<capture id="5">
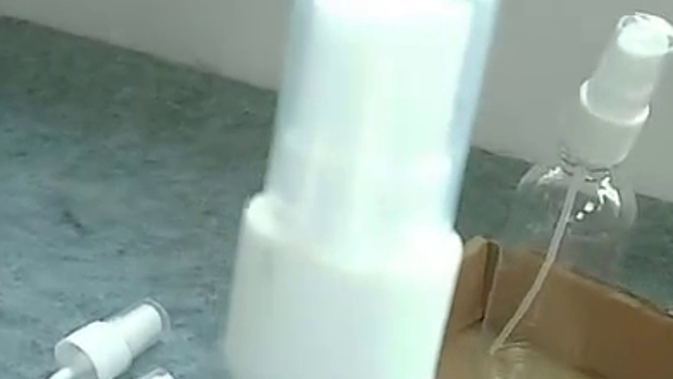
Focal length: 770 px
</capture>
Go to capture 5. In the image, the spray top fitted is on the right.
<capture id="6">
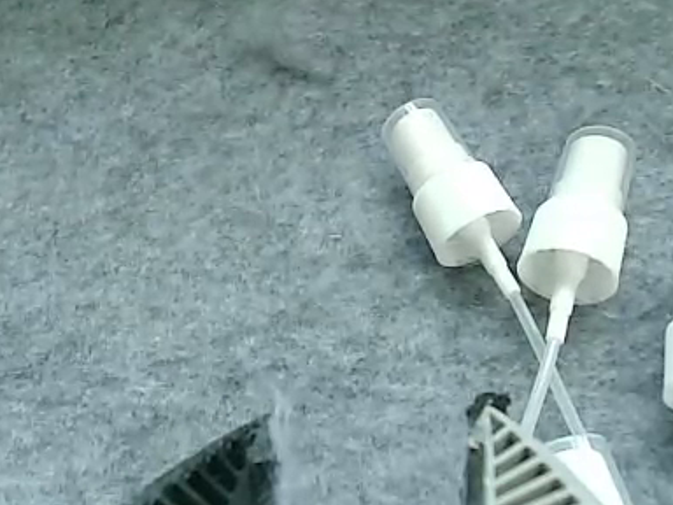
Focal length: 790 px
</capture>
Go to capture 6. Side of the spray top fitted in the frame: right.
